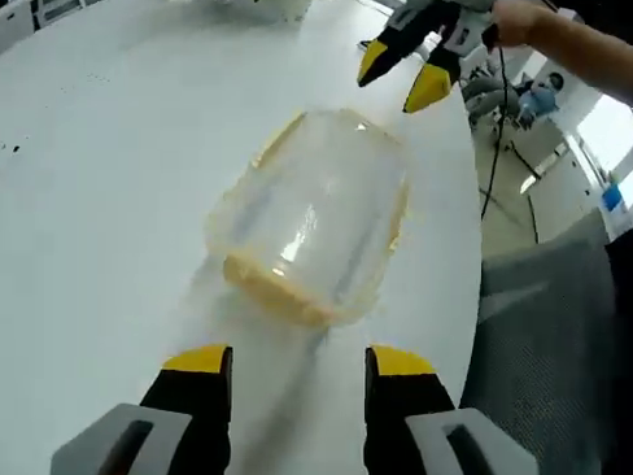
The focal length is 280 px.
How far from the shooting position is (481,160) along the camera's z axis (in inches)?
90.99

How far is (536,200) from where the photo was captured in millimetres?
2425

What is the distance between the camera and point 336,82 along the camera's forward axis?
40.9 cm

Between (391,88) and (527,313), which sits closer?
(527,313)

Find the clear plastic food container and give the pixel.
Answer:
(311, 216)

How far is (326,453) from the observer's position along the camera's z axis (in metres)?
0.16

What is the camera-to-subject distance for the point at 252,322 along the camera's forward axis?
198 millimetres

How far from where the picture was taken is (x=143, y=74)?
28.9cm

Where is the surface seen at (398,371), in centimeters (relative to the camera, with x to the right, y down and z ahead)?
(3.0, 4.9, 8.8)

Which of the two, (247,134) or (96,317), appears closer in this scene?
(96,317)

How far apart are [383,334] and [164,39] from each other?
0.57 m

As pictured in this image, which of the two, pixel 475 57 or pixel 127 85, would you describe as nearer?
pixel 475 57

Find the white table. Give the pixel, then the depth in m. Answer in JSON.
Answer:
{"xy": [71, 186], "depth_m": 0.187}

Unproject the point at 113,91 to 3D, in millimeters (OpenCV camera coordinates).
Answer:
(-274, -195, 258)

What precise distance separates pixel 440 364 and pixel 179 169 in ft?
1.05

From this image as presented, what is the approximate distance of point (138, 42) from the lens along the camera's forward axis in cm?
32.9

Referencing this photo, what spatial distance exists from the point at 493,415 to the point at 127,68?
65.9 cm

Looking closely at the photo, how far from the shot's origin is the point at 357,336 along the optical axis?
0.22 metres

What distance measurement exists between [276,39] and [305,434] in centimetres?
61.3
